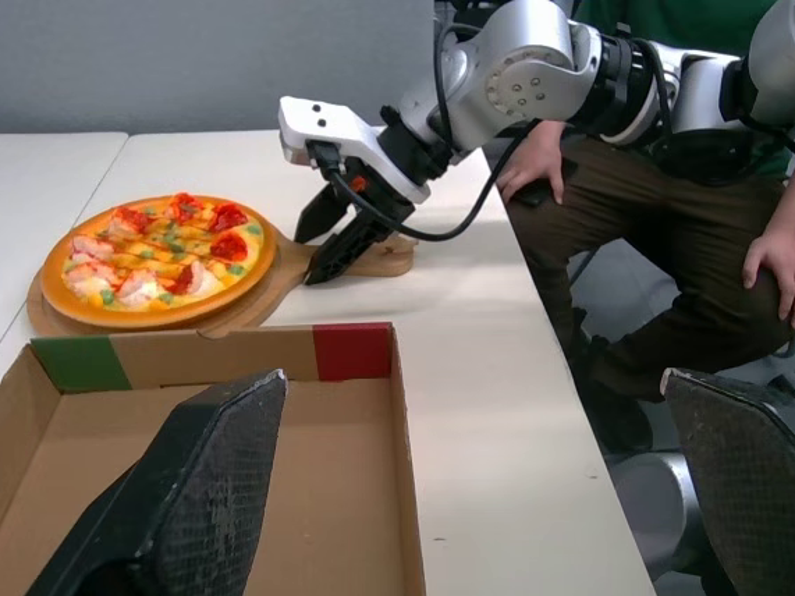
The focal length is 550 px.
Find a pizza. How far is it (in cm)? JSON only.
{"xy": [153, 259], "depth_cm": 39.9}
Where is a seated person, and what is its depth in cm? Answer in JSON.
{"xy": [677, 236], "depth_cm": 91.0}
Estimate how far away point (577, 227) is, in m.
0.931
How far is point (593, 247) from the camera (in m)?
0.954
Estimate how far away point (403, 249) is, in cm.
44.5
